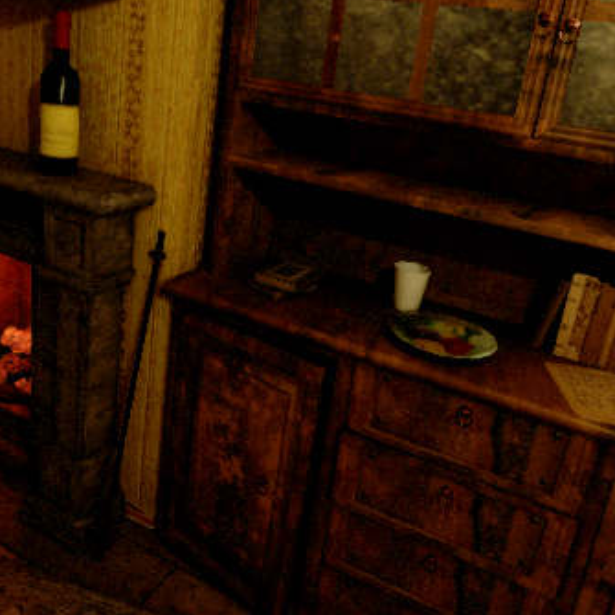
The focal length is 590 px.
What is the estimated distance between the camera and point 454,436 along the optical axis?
1.58m

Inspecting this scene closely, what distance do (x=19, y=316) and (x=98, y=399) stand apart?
1.26 meters

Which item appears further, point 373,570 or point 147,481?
point 147,481

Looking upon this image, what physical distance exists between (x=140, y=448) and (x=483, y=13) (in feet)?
5.73

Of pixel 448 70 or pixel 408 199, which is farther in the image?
pixel 408 199

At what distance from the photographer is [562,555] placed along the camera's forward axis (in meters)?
1.51

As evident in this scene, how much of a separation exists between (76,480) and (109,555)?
0.91ft

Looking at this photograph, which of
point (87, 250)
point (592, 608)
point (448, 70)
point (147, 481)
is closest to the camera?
point (448, 70)

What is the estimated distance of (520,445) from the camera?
4.94 ft

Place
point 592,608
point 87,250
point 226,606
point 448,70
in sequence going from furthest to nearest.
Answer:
point 226,606 > point 87,250 > point 592,608 > point 448,70

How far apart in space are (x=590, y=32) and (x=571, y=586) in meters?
1.35

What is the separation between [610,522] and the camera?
144cm

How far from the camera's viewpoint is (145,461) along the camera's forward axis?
84.2 inches

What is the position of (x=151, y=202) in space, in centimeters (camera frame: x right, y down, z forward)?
(-48, -33, 179)

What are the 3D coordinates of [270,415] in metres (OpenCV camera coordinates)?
(-0.10, 0.30, 1.73)

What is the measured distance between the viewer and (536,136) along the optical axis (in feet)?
4.51

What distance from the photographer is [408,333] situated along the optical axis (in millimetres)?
1669

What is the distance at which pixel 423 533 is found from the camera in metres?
1.67

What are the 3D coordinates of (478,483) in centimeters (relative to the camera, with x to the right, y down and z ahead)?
(44, 44, 156)

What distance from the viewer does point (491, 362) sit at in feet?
5.24

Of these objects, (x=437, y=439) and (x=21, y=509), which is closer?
(x=437, y=439)

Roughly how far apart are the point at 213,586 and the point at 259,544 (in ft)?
0.96

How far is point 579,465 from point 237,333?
939 millimetres
